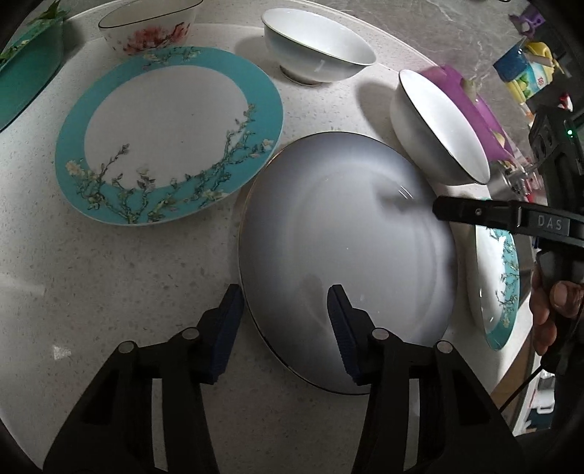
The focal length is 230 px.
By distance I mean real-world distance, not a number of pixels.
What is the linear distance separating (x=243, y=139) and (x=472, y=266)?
23.6cm

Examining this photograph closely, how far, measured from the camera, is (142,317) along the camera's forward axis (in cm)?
10.0

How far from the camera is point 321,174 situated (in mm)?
146

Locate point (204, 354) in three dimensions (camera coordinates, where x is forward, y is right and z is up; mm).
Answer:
(64, -27, -40)

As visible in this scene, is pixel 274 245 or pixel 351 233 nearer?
pixel 274 245

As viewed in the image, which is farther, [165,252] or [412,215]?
[412,215]

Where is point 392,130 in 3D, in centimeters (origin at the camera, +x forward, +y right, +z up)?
(20.9, 11.7, 11.5)

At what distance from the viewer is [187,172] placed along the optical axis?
0.13 meters

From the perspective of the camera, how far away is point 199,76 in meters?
0.15

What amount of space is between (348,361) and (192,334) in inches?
2.22

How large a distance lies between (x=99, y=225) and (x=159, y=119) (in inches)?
3.47

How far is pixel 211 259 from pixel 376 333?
0.09 metres

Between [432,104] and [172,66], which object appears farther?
[432,104]

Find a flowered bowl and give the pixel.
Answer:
(145, 26)

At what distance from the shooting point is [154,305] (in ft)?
0.34

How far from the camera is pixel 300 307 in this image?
0.388 feet

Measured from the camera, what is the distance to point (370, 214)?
153 mm

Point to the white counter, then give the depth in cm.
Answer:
[109, 291], 9.7 cm

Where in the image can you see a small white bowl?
(317,47)

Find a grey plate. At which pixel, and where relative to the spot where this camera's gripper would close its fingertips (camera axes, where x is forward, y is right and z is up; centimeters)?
(347, 248), offset (1.1, 4.0, 2.6)

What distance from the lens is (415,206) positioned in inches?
6.62
